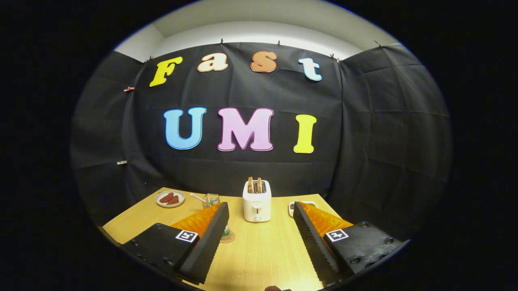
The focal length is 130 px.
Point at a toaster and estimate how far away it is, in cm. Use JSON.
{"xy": [257, 201], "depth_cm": 48.9}
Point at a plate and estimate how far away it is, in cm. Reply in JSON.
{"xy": [170, 205], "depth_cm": 53.8}
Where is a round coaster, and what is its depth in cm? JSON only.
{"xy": [229, 238], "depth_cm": 39.6}
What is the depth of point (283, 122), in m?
0.836
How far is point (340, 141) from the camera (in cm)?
90.3
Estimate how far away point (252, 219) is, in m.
0.506
